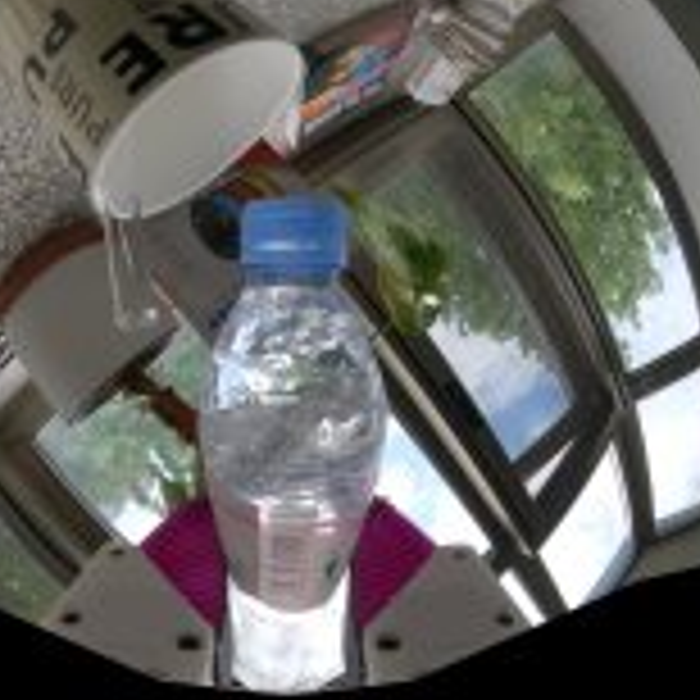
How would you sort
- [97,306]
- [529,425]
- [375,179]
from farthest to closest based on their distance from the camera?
1. [529,425]
2. [375,179]
3. [97,306]

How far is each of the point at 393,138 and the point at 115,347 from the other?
70.6 cm

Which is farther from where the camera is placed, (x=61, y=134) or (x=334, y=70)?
(x=334, y=70)

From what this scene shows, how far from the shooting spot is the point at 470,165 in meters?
0.909

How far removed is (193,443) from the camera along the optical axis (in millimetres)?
389

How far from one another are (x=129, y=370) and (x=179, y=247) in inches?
5.52

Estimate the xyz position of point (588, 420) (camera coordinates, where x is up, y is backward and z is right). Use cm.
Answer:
(-22.9, -109.6, 78.3)

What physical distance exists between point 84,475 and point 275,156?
27.12 inches

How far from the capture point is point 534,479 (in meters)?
1.000

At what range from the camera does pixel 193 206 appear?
0.389 metres

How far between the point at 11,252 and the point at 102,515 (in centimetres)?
62.6

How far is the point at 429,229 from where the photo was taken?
34.55 inches

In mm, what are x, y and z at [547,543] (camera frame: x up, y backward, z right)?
(-594, -1010, 640)

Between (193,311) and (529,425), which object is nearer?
(193,311)

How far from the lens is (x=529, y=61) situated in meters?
0.802

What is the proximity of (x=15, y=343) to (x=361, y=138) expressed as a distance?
723mm

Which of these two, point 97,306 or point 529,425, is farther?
point 529,425

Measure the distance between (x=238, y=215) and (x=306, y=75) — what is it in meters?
0.179

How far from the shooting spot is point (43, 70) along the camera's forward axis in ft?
0.224

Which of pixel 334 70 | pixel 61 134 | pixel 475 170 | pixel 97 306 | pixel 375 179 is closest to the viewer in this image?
pixel 61 134

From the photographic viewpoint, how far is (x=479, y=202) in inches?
36.68

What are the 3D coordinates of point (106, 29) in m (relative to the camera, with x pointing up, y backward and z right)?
(0.090, -0.066, -0.063)

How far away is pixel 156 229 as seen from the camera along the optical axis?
37.4cm
